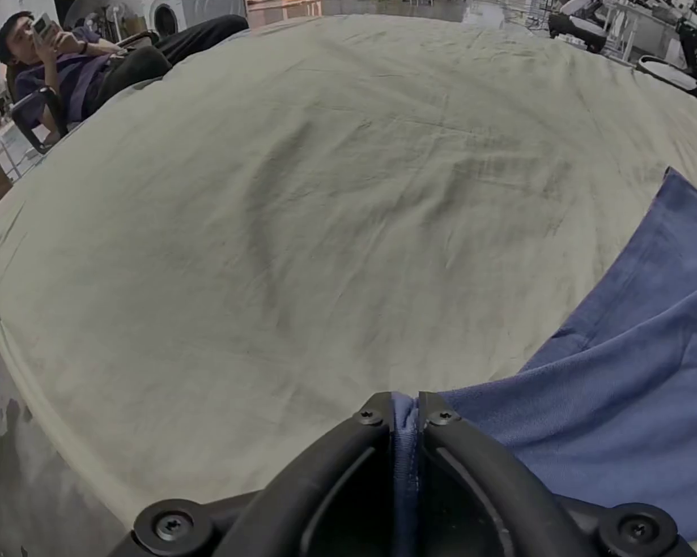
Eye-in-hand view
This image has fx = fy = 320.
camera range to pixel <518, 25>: 2.979 m.
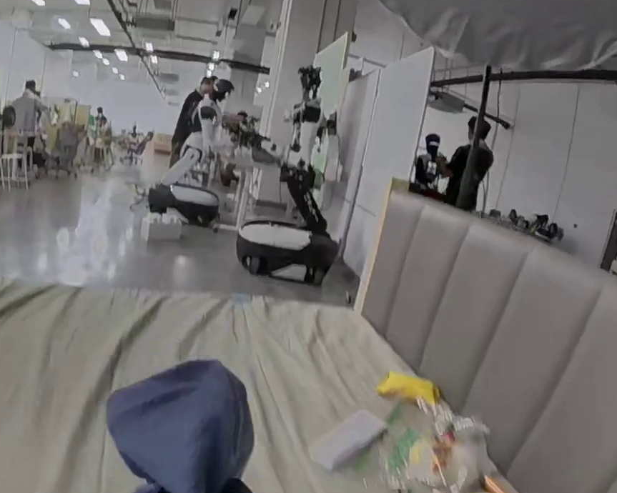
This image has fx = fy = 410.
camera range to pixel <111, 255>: 2.729 m.
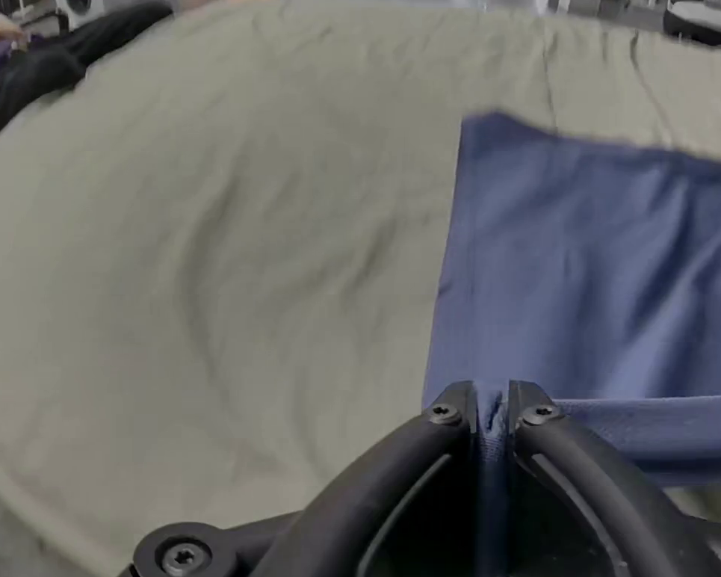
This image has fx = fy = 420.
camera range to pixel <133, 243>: 0.351 m.
